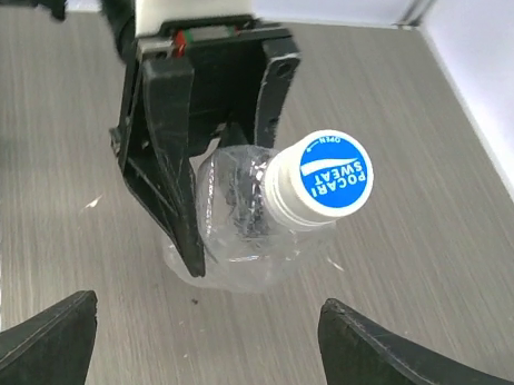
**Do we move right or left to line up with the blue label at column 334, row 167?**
right

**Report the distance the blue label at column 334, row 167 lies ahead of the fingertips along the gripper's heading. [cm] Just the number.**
3.0

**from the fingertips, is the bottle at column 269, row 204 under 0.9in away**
no

